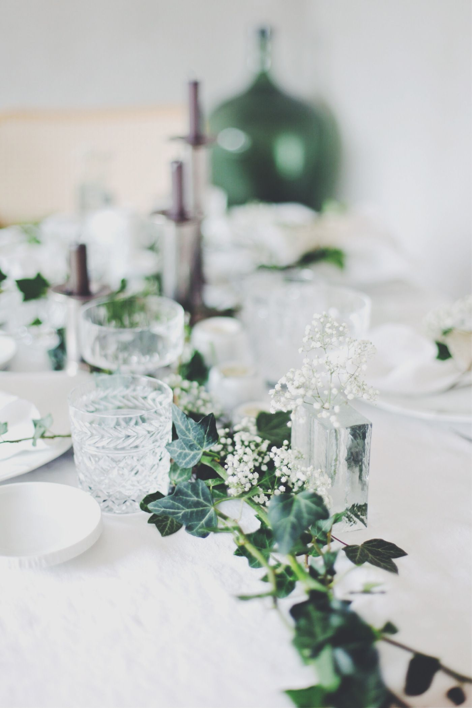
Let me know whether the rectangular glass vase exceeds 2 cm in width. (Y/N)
Y.
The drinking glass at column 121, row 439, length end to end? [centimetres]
10.8 cm.
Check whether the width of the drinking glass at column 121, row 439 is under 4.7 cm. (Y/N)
N.
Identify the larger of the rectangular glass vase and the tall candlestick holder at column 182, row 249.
The tall candlestick holder.
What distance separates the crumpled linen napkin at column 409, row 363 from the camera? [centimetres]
91.0 cm.
